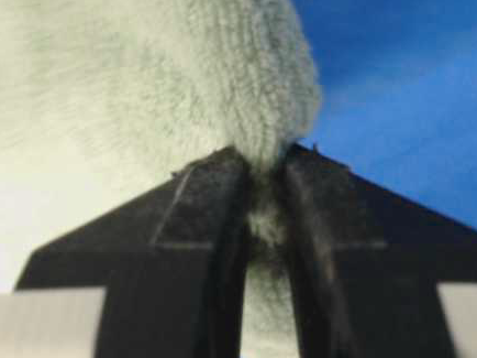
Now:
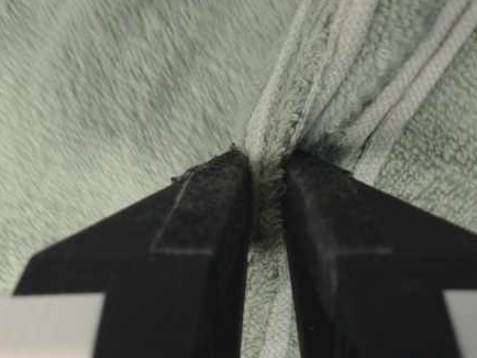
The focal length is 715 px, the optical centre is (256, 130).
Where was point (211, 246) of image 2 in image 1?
on the gripper
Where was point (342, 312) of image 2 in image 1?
on the gripper
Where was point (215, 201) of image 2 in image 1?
on the gripper
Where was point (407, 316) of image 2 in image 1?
on the gripper
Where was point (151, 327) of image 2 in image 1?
on the gripper
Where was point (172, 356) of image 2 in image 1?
on the gripper
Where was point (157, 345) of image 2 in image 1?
on the gripper
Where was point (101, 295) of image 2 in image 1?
on the gripper
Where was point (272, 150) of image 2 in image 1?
moved
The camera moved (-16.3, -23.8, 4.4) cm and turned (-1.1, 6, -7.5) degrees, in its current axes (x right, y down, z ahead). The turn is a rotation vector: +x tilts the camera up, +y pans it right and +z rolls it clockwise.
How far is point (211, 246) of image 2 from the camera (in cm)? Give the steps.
In image 1: it moves with the camera, so can't triangulate
Depth ≈ 8.9 cm
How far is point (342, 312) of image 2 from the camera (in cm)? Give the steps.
In image 1: it moves with the camera, so can't triangulate
Depth ≈ 8.3 cm
